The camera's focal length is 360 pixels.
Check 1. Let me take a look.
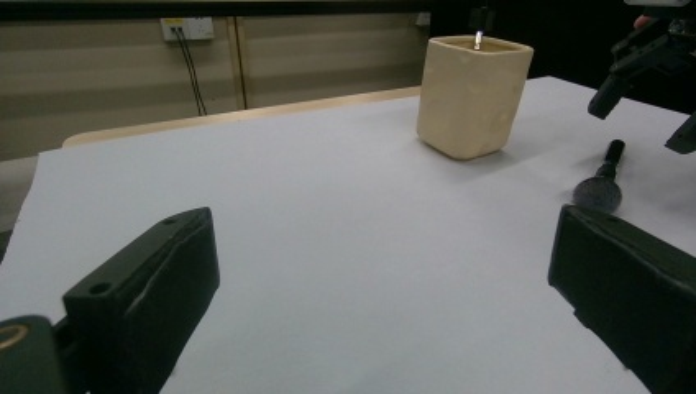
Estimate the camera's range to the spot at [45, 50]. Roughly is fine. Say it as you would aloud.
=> forty-three inches
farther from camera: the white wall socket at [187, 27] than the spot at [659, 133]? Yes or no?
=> yes
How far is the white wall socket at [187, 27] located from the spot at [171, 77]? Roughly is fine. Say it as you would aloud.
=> eight inches
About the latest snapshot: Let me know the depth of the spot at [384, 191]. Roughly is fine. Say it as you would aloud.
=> twelve inches
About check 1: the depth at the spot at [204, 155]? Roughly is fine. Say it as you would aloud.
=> fourteen inches
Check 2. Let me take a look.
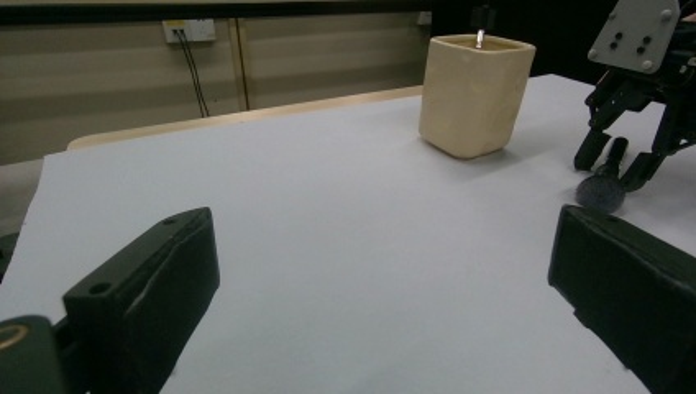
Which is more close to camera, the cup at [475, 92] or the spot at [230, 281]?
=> the spot at [230, 281]
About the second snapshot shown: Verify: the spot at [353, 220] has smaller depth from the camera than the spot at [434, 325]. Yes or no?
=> no
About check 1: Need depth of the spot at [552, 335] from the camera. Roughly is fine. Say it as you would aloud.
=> eight inches
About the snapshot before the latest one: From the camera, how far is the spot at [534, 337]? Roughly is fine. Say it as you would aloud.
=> eight inches
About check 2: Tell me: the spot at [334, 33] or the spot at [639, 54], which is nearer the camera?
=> the spot at [639, 54]
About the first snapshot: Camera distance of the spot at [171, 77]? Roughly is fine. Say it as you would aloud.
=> fifty-two inches
